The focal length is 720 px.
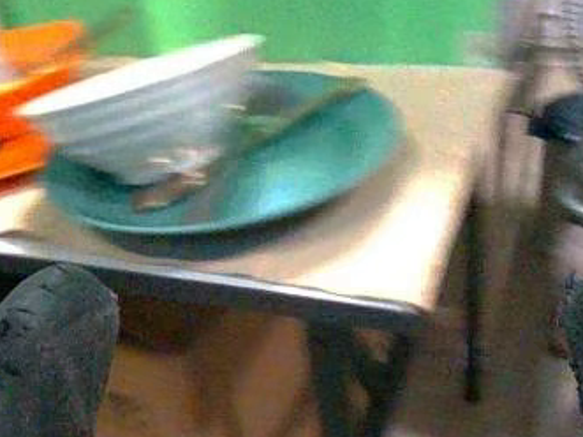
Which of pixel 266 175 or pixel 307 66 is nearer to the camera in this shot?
pixel 266 175

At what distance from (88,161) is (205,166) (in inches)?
2.94

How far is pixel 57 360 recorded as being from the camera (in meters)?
0.079

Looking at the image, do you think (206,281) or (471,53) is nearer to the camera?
(206,281)

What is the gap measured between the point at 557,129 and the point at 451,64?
0.378 meters

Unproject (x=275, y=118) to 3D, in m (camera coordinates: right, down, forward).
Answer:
(-0.011, -0.071, 0.517)

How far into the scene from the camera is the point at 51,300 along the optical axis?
84 millimetres

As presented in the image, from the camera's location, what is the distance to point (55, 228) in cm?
46.0

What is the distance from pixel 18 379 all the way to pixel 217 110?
402 mm

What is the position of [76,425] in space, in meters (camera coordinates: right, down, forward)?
(-0.025, 0.024, 0.082)

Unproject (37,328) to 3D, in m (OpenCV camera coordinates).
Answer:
(-0.028, 0.012, 0.079)

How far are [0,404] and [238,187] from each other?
0.392 m

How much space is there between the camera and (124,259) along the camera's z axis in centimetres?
42.7

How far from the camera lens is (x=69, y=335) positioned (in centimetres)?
8.3

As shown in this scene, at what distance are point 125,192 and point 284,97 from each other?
148 mm

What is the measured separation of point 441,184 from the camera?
1.522 feet

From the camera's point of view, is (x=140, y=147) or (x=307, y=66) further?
(x=307, y=66)

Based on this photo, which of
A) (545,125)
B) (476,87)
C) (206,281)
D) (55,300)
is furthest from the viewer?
(545,125)

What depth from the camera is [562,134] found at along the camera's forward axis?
92.3 centimetres

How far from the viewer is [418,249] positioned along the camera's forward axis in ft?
1.345

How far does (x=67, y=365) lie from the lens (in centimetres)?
8.1

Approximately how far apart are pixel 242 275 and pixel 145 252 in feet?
0.224

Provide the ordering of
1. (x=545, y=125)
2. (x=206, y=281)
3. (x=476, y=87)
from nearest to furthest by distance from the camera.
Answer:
(x=206, y=281) < (x=476, y=87) < (x=545, y=125)
